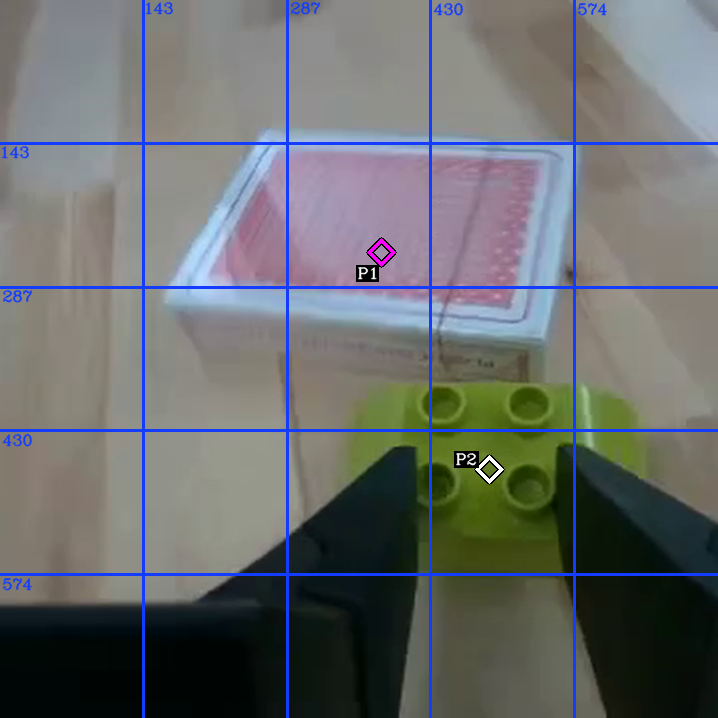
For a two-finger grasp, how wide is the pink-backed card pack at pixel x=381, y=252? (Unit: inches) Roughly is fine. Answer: 4 inches.
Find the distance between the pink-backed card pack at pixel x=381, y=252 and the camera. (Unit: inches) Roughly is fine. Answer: 6 inches.
